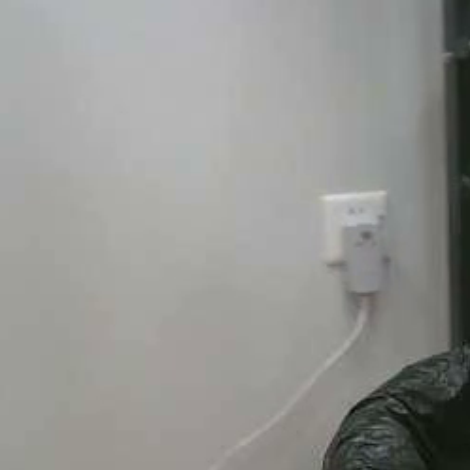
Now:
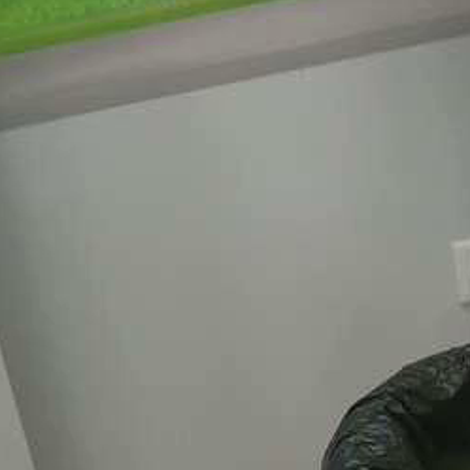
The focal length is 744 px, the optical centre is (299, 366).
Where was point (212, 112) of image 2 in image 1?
[55, 8]
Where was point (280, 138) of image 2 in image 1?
[135, 52]
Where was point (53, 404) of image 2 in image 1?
out of view
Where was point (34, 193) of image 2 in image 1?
out of view
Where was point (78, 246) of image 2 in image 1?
out of view
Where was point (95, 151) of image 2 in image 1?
out of view
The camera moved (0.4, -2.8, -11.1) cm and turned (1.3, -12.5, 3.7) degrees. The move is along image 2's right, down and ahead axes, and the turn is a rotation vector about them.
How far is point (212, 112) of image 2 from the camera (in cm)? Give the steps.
Match in image 1: (55, 8)
Lens distortion: too large to triangulate
Estimated depth ≈ 94.8 cm
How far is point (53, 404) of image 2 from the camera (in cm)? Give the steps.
Match in image 1: out of view, so can't triangulate
Estimated depth ≈ 103.0 cm
